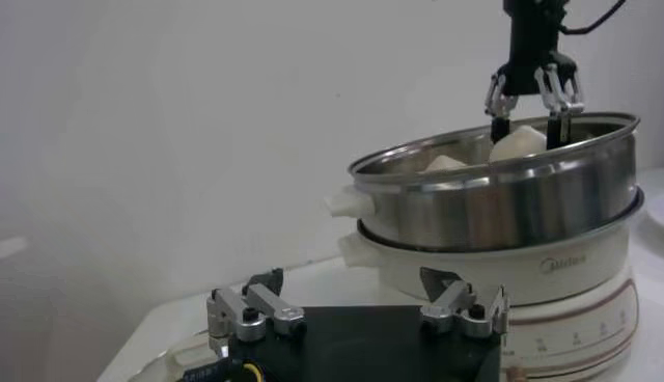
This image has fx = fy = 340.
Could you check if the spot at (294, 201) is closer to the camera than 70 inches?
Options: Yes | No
Yes

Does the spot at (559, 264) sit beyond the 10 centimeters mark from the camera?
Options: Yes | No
Yes

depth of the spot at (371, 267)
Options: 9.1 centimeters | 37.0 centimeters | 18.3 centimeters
37.0 centimeters

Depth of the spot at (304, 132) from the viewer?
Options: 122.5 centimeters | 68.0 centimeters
68.0 centimeters

